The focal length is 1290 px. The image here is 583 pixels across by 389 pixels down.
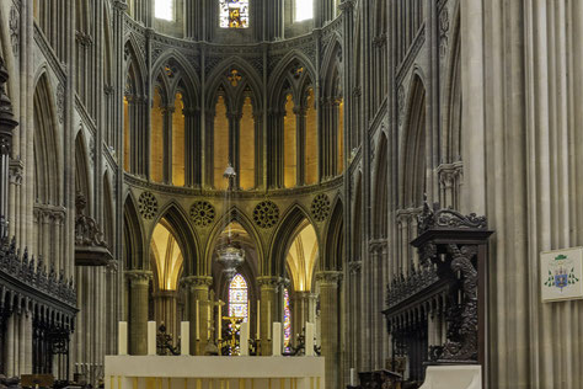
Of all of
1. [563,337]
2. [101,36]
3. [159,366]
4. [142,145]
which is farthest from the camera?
[142,145]

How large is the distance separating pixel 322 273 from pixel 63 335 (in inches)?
719

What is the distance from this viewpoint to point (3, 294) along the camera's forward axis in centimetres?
2013

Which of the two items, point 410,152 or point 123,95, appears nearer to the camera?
point 410,152

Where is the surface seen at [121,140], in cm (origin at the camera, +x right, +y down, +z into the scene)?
(-546, -171, 4111)

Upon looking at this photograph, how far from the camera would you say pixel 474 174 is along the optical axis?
17.8 metres

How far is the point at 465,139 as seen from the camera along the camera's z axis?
18.1m

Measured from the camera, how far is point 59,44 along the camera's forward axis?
97.7ft

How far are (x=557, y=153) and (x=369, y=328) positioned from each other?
1942cm

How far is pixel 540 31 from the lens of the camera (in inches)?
634

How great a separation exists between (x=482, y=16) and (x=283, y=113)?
1136 inches

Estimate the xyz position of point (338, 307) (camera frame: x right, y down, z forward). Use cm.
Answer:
(160, 383, 4429)

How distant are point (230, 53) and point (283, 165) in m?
4.50

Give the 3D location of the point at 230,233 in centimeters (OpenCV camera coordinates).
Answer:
(-220, 140, 4673)

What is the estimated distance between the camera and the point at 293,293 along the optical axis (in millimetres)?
50505

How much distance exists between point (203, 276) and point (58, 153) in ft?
55.4

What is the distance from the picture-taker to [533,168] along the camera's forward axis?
16112 mm

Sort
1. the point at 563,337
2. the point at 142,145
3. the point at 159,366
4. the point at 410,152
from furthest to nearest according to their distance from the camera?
the point at 142,145 → the point at 410,152 → the point at 563,337 → the point at 159,366

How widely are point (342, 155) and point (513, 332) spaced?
1089 inches

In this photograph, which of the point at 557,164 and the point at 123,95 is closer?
the point at 557,164

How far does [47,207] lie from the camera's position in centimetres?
2887

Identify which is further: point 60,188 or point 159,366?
point 60,188

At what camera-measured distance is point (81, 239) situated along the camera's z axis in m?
31.2
